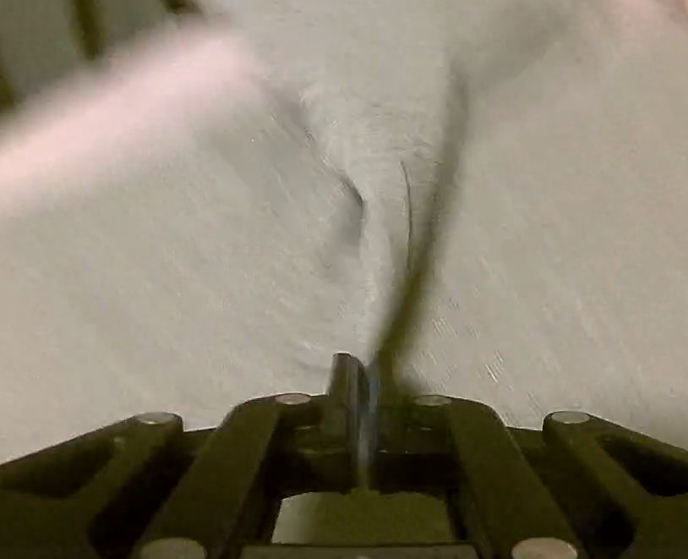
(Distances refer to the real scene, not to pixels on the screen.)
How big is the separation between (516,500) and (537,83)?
0.902 ft

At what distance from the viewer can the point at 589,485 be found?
7.0 cm

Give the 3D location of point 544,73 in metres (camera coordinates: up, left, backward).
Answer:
(0.105, -0.103, -0.303)

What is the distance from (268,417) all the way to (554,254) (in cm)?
17.7

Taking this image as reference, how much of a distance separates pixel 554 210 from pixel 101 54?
3.404 ft

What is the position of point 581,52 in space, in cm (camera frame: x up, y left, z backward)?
(11.8, -12.6, -30.4)

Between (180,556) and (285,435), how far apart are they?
0.119 feet

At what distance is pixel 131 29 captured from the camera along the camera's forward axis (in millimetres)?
1053

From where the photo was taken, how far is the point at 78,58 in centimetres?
103.6

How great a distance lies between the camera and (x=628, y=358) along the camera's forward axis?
0.674ft

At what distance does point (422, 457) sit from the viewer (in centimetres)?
9.0

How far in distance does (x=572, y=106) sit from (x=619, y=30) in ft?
0.23

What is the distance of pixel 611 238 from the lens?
9.25 inches

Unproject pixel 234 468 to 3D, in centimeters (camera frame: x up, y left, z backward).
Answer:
(-2.4, 1.4, -7.6)

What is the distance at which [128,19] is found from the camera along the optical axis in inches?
40.79

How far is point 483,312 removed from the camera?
23.5 cm

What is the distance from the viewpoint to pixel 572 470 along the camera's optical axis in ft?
0.25
